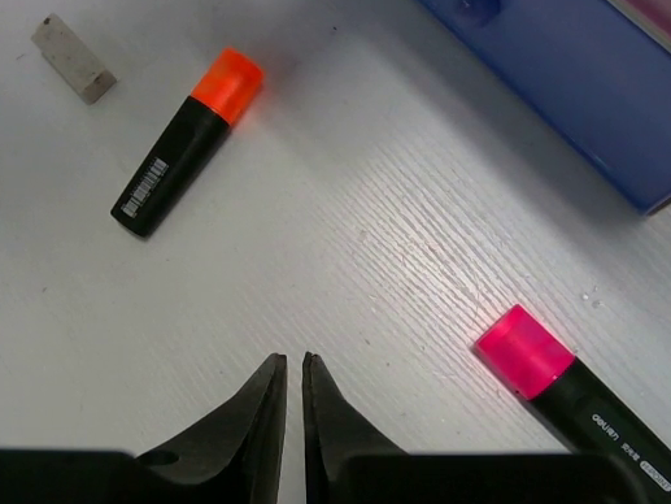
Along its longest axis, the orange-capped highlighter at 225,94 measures 105 mm.
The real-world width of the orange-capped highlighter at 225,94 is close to 26 mm.
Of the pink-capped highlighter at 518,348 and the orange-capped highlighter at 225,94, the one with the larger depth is the orange-capped highlighter.
